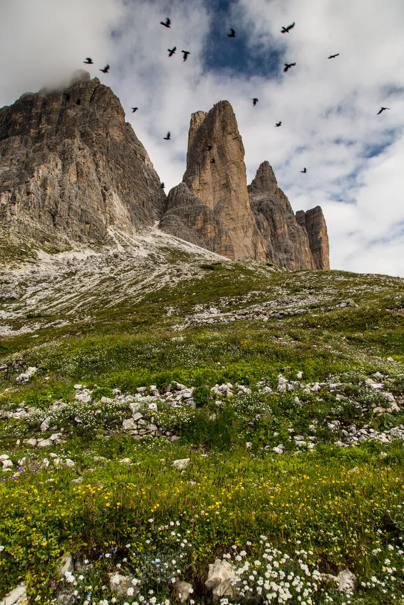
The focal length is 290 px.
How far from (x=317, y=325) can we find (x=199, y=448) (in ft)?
60.1

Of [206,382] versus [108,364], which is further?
[108,364]

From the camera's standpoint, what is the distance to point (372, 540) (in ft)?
15.4

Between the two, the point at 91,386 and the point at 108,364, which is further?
the point at 108,364

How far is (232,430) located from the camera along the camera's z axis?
9.40 meters

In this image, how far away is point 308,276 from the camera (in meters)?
56.6

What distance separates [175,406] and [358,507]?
21.5ft

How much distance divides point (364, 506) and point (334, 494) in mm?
564

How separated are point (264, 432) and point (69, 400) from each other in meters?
7.40

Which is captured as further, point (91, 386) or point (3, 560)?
point (91, 386)

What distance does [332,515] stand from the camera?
519cm

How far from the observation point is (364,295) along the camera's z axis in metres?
34.8

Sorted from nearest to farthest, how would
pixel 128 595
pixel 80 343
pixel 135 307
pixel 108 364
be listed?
pixel 128 595, pixel 108 364, pixel 80 343, pixel 135 307

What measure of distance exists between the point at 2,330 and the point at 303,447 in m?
59.2

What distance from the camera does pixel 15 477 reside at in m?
6.10

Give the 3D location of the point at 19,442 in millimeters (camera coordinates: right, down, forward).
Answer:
(-5594, 4288, 8820)

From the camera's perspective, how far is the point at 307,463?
7.43 meters

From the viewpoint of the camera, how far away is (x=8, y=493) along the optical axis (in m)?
5.27

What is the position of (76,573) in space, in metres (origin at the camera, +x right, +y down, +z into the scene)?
(-1.78, 3.86, 4.11)

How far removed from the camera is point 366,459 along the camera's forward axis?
751 cm

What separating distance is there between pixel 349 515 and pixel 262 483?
5.80ft

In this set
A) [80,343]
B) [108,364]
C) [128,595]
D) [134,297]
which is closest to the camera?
[128,595]

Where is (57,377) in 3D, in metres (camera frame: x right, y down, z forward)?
(-6.83, 3.56, 13.60)
